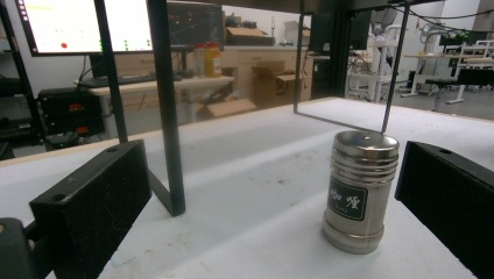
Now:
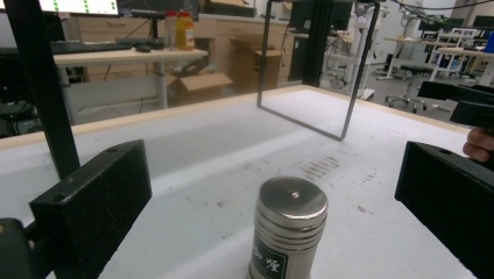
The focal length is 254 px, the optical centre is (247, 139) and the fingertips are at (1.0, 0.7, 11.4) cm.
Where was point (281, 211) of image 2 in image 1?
[359, 146]
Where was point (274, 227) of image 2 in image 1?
[353, 161]
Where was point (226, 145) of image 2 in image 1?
[274, 141]
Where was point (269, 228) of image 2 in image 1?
[349, 164]
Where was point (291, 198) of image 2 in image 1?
[365, 140]
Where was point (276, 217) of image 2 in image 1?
[355, 151]
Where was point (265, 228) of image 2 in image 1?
[344, 165]
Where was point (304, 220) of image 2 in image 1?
[381, 152]
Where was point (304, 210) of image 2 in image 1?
[379, 146]
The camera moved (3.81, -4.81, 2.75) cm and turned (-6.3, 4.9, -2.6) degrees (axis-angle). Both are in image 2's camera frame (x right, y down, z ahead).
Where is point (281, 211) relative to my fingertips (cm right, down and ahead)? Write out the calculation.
Same point in image 1: (359, 146)
Lens distortion: small
With the camera's turn undone = (359, 146) rotated by (6.3, -4.9, 2.6) degrees = (334, 123)
Disparity in y = 123 - 211 = -88 px
Pixels from centre = 123 - 139 = -16 px
Depth = (focal length * move down - pixels from centre * move ahead) / disparity = (254 * (-4.81) - (-16) * 2.75) / (-88) = (-1221.74 - (-44)) / (-88) = -1177.74 / (-88) = 13.4 cm
Right of the camera = (x - centre x) * depth / focal length = (281 - 247) * 13.4 / 254 = 1.8 cm
Down from the camera = (y - centre y) * depth / focal length = (211 - 139) * 13.4 / 254 = 3.8 cm
Offset = (right, down, depth) - fingertips = (1.8, 3.8, 13.4) - (1.0, 0.7, 11.4) = (0.8, 3.1, 2.0) cm
Between the fingers? no
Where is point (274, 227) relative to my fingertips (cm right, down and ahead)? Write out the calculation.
Same point in image 1: (353, 161)
Lens distortion: small
With the camera's turn undone = (353, 161) rotated by (6.3, -4.9, 2.6) degrees = (327, 137)
Disparity in y = 137 - 227 = -90 px
Pixels from centre = 137 - 139 = -2 px
Depth = (focal length * move down - pixels from centre * move ahead) / disparity = (254 * (-4.81) - (-2) * 2.75) / (-90) = (-1221.74 - (-5.5)) / (-90) = -1216.24 / (-90) = 13.5 cm
Right of the camera = (x - centre x) * depth / focal length = (274 - 247) * 13.5 / 254 = 1.4 cm
Down from the camera = (y - centre y) * depth / focal length = (227 - 139) * 13.5 / 254 = 4.7 cm
Offset = (right, down, depth) - fingertips = (1.4, 4.7, 13.5) - (1.0, 0.7, 11.4) = (0.4, 4.0, 2.1) cm
Between the fingers? no
